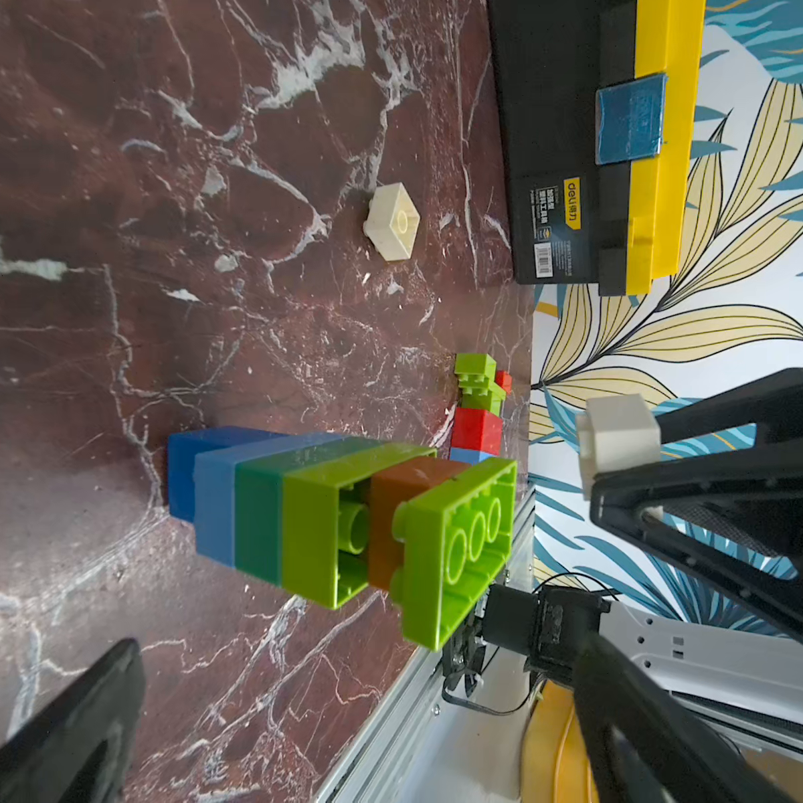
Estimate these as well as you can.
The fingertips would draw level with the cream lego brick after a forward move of 63 millimeters.
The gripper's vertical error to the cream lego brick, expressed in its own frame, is 10 millimeters up.
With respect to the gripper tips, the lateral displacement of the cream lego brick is 85 millimeters right.
